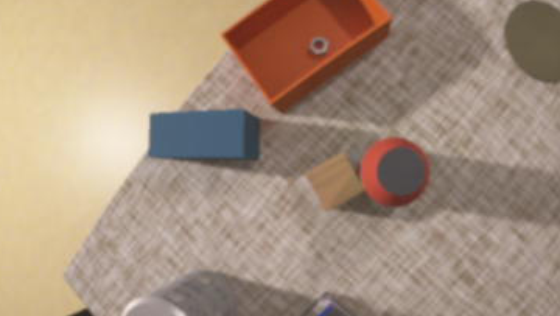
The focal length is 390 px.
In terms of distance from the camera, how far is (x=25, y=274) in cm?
146.6

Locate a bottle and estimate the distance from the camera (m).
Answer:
(394, 172), 0.228 m

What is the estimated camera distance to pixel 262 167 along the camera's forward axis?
1.234 feet

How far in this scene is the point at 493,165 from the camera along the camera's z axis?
1.083ft

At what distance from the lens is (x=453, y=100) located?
342mm

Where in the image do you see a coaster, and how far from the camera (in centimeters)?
(542, 41), 32.0 centimeters

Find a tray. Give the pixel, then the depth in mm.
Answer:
(301,22), 373 mm

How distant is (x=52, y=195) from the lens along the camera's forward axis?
1.441 m

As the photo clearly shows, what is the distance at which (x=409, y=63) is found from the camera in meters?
0.352

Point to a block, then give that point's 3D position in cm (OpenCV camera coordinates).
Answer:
[204,136], at (-6.6, -1.9, 33.3)

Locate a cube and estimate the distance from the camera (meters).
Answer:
(335, 181), 0.324 meters
